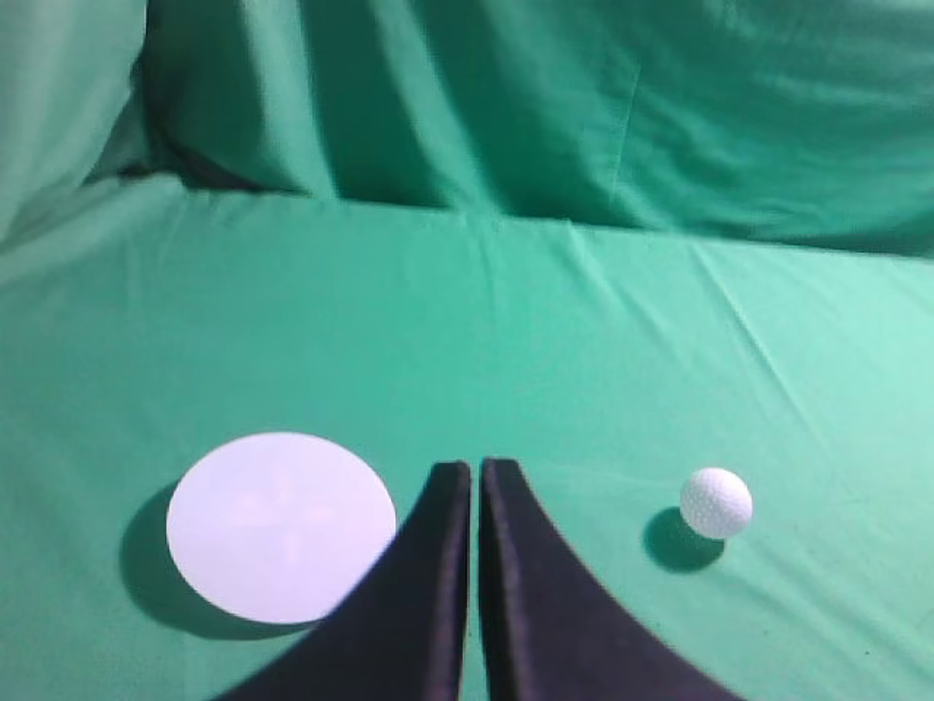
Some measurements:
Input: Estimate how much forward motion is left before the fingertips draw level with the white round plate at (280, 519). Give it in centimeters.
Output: 22.5 centimeters
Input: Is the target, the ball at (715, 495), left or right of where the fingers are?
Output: right
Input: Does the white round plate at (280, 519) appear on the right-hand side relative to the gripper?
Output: nope
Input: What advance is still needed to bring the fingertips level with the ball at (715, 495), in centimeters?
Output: 25.0 centimeters
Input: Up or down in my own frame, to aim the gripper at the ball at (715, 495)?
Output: down
